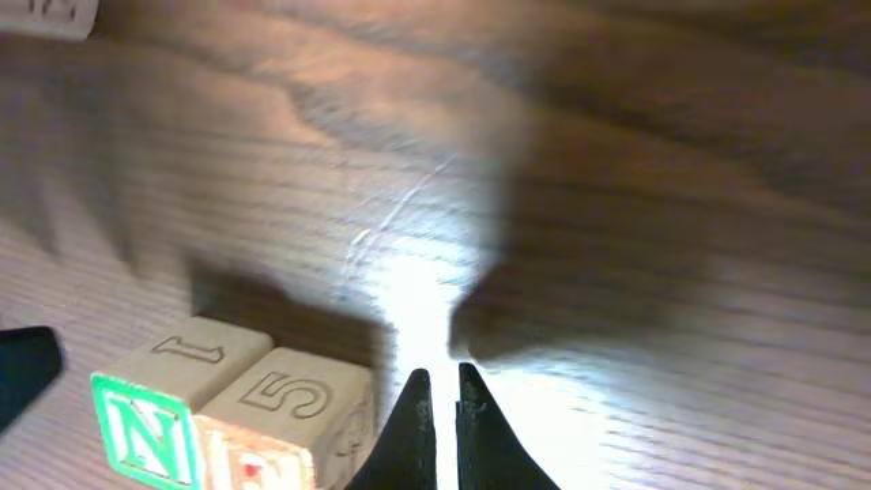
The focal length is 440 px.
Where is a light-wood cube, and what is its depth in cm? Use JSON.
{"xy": [286, 423], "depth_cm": 9.4}
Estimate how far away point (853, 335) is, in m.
0.08
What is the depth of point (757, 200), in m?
0.08
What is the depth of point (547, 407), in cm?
10.2
